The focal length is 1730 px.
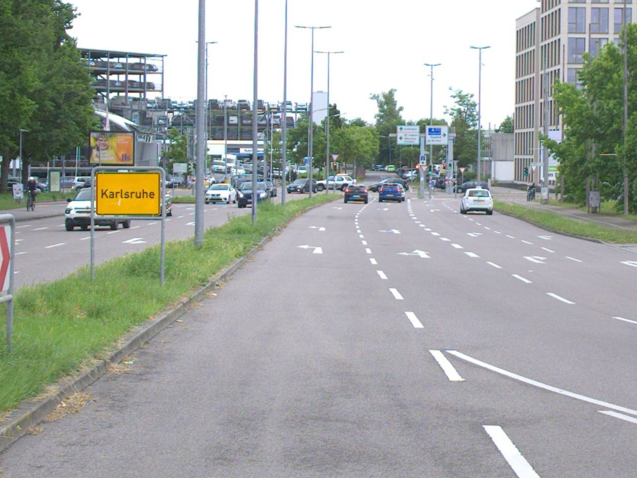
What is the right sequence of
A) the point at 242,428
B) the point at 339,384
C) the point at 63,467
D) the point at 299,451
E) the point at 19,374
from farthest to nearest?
the point at 339,384 → the point at 19,374 → the point at 242,428 → the point at 299,451 → the point at 63,467

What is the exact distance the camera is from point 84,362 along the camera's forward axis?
44.7 ft

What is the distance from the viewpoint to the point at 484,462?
34.3 ft

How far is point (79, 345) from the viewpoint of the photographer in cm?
1470

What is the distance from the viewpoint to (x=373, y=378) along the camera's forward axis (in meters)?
15.3

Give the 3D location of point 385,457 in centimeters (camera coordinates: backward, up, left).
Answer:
(-1057, -133, -41)

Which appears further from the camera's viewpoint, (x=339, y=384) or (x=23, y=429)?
(x=339, y=384)

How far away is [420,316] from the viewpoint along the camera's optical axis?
76.8ft

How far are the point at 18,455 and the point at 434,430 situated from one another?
3.03m

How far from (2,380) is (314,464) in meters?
2.89

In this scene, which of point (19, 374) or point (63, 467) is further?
point (19, 374)

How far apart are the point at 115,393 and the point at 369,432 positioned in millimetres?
2752

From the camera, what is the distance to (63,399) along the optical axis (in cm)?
1223

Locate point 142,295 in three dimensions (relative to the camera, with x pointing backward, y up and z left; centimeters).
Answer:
(-2212, -71, 224)

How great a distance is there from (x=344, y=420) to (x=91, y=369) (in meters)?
2.51

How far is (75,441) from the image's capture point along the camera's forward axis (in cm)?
1101

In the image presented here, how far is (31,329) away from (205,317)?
5.97 metres

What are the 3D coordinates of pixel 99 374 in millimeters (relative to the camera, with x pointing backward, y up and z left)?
(-13807, -1075, 1745)

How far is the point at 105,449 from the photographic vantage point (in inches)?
422

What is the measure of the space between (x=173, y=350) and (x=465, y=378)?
339 centimetres

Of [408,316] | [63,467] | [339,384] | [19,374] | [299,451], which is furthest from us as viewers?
[408,316]

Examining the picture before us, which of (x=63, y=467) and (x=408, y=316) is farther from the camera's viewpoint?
(x=408, y=316)

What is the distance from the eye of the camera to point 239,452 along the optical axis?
1064 centimetres
